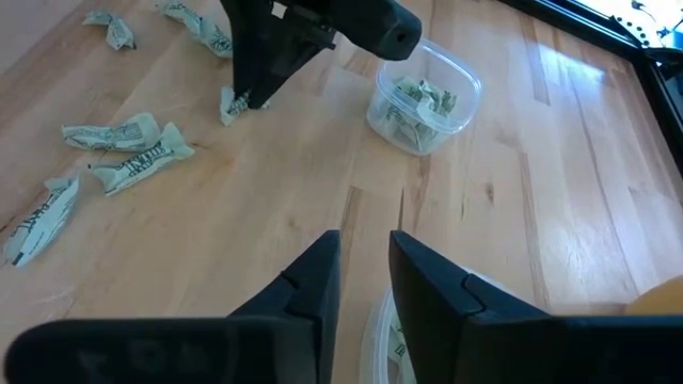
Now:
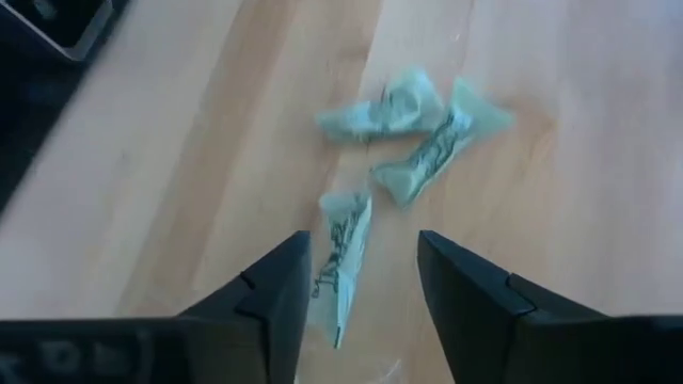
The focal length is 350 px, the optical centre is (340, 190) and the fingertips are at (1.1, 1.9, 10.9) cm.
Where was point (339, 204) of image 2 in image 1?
[58, 185]
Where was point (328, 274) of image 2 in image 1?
[27, 221]
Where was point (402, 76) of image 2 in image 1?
[140, 117]
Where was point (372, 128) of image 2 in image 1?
[103, 142]
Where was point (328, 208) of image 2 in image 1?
[50, 186]
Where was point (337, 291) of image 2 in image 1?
[30, 232]
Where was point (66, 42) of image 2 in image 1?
out of view
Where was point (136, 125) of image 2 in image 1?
out of view
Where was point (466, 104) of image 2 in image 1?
[170, 138]
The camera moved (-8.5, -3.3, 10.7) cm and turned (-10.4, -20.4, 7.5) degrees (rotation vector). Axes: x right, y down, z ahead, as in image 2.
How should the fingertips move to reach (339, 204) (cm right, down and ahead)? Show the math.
In image 1: (58, 185)
Lens distortion: small
With the camera's turn undone = (58, 185) rotated by (10.4, 20.4, -7.5) degrees = (219, 150)
Shift in x = 219 - 339 = -120 px
Pixels from centre = 219 - 340 = -121 px
Depth = (focal length × move right - pixels from centre × move ahead) / shift = (350 × (-8.5) - (-121) × 10.7) / (-120) = (-2975 - (-1294.7)) / (-120) = -1680.3 / (-120) = 14.0 cm
Right of the camera = (x - centre x) × depth / focal length = (339 - 340) × 14.0 / 350 = 0.0 cm
Down from the camera = (y - centre y) × depth / focal length = (204 - 190) × 14.0 / 350 = 0.6 cm
From the fingertips = (right, down, depth) - fingertips = (0.0, 0.6, 14.0) - (1.1, 1.9, 10.9) = (-1.1, -1.3, 3.1) cm
Between the fingers? no
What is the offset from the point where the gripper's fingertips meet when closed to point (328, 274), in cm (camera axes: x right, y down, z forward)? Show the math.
In image 1: (27, 221)
Lens distortion: small
With the camera's turn undone = (27, 221) rotated by (10.4, 20.4, -7.5) degrees = (205, 182)
Shift in x = 205 - 328 = -123 px
Pixels from centre = 205 - 340 = -135 px
Depth = (focal length × move right - pixels from centre × move ahead) / shift = (350 × (-8.5) - (-135) × 10.7) / (-123) = (-2975 - (-1444.5)) / (-123) = -1530.5 / (-123) = 12.4 cm
Right of the camera = (x - centre x) × depth / focal length = (328 - 340) × 12.4 / 350 = -0.4 cm
Down from the camera = (y - centre y) × depth / focal length = (274 - 190) × 12.4 / 350 = 3.0 cm
From the fingertips = (right, down, depth) - fingertips = (-0.4, 3.0, 12.4) - (1.1, 1.9, 10.9) = (-1.5, 1.1, 1.5) cm
Between the fingers? maybe
